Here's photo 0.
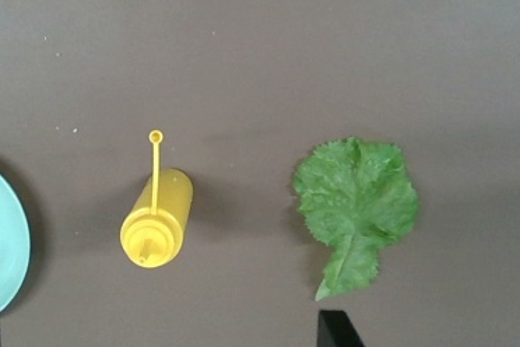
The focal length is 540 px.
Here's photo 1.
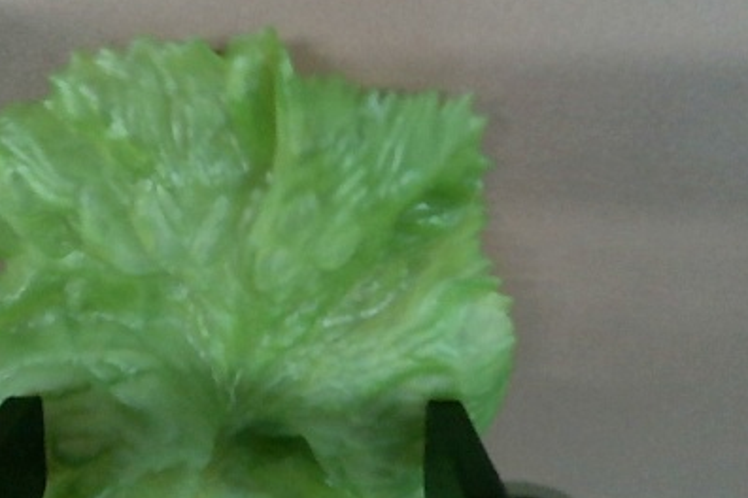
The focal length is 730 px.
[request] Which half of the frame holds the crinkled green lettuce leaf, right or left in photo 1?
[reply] left
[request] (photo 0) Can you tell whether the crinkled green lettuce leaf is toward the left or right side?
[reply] right
